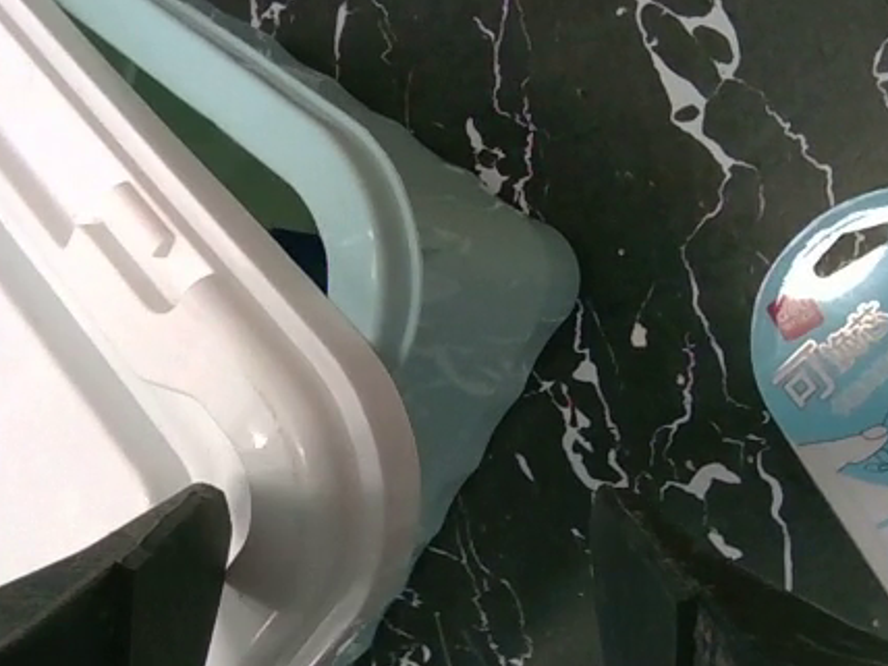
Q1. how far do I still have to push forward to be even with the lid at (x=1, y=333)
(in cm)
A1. Looks like 4.3 cm.

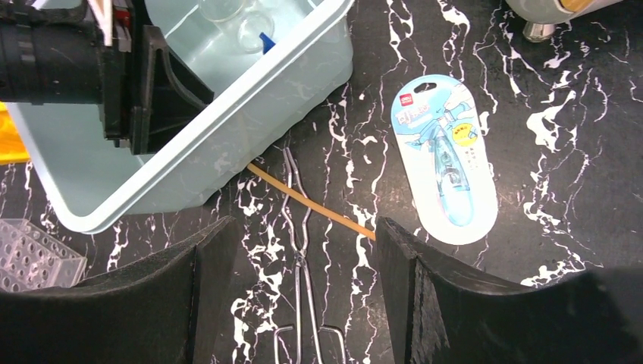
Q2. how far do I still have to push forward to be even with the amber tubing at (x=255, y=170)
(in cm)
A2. Looks like 16.6 cm.

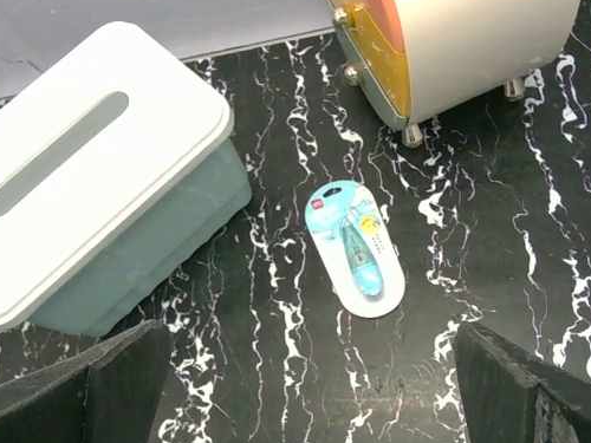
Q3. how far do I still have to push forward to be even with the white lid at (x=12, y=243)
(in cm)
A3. Looks like 22.7 cm.

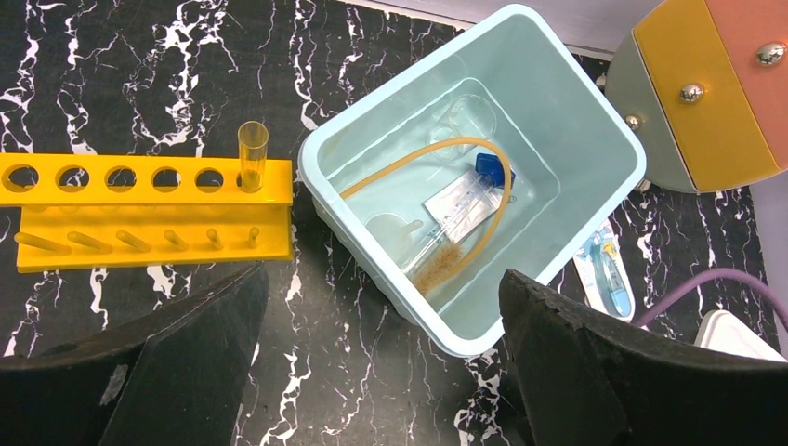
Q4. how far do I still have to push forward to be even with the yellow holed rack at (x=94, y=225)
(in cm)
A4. Looks like 14.7 cm.

